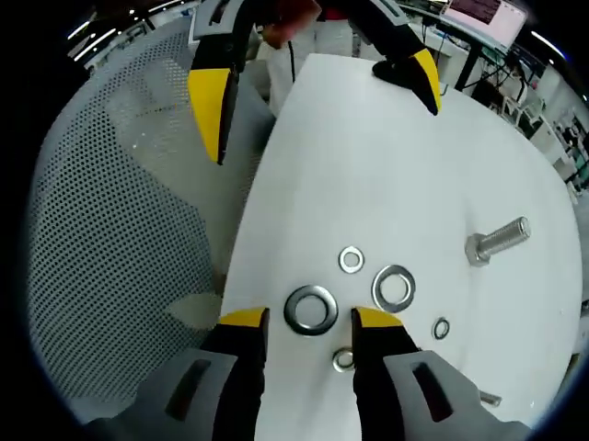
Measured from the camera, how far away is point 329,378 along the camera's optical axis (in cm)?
10.5

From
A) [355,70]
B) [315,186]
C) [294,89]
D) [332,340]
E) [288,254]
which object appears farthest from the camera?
[355,70]

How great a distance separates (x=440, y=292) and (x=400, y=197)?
0.291ft

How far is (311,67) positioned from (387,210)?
0.283 meters

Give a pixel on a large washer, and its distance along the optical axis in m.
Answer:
[310,310], 0.125 m

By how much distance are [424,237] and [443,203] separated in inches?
1.83

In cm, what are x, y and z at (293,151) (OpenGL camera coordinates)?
(-0.8, 7.0, -17.7)

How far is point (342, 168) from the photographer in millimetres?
167

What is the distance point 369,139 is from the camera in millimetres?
181

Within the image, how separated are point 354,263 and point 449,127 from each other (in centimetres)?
25.1

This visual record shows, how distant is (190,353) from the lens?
0.180ft

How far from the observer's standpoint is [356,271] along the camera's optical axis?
13.3 cm

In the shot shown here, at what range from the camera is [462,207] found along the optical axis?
0.488ft

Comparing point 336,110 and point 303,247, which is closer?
point 303,247

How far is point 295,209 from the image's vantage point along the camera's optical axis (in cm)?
15.4

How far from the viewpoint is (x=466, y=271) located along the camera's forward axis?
0.126 meters

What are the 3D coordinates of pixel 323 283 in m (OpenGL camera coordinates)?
(0.016, -0.041, -0.132)
